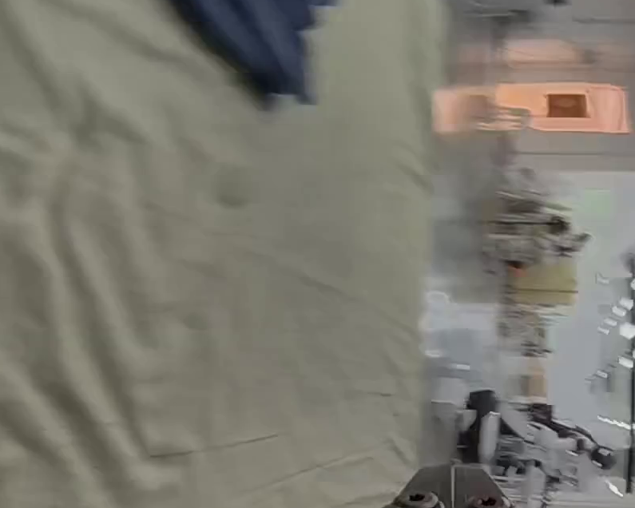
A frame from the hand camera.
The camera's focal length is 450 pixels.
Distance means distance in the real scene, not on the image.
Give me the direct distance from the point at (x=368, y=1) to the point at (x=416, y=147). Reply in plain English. About 0.310 meters, straight-line.
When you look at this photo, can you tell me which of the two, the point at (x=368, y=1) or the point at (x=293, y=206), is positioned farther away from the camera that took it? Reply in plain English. The point at (x=368, y=1), by depth.
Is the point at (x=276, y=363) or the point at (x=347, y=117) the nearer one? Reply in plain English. Should be the point at (x=276, y=363).
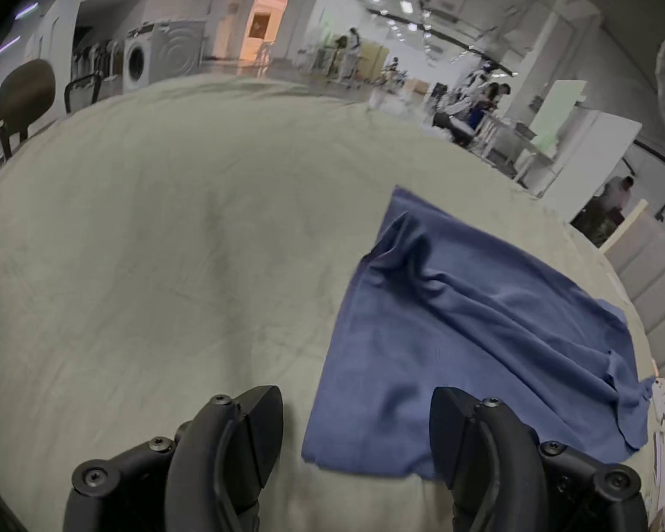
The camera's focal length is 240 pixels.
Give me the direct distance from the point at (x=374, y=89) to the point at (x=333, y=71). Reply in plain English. About 1.053 meters, straight-line.
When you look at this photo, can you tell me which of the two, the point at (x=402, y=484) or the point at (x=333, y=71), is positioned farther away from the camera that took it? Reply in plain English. The point at (x=333, y=71), by depth.
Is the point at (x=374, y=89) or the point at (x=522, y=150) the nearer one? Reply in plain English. Should be the point at (x=522, y=150).
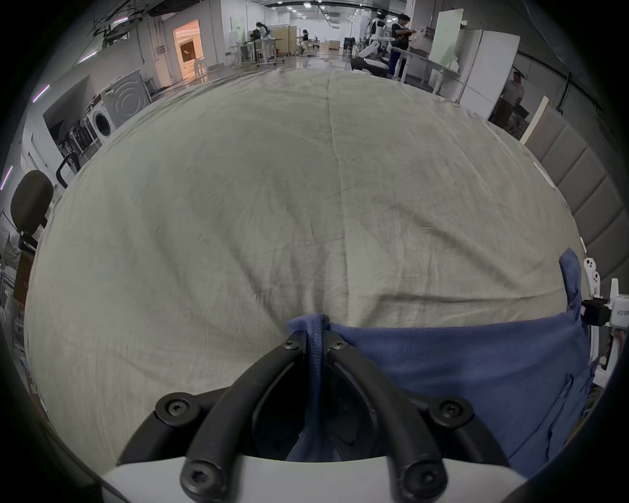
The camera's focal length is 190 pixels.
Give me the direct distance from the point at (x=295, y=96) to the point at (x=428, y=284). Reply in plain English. About 0.363 meters, straight-line.
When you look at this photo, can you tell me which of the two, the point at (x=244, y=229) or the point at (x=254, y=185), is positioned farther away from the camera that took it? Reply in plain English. The point at (x=254, y=185), by depth.
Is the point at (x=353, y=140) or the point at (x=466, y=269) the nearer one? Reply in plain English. Should be the point at (x=466, y=269).
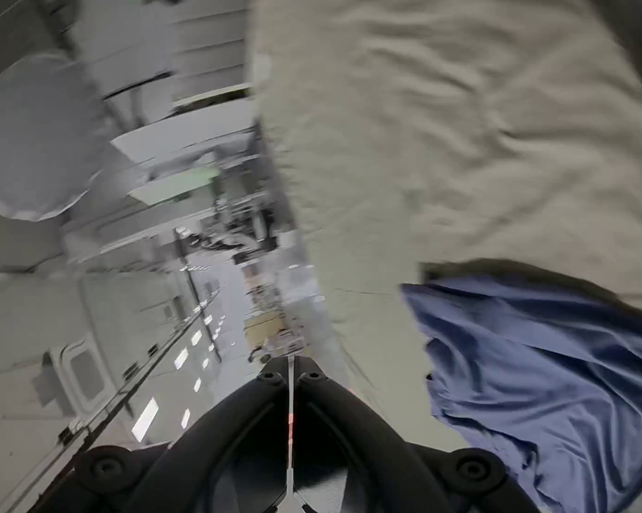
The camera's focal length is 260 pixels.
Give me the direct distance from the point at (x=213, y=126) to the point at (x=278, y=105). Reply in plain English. About 2.715 meters, straight-line.
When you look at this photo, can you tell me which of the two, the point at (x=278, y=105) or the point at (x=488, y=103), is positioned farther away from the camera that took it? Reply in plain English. The point at (x=278, y=105), by depth.
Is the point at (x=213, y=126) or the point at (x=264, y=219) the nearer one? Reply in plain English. Should be the point at (x=213, y=126).
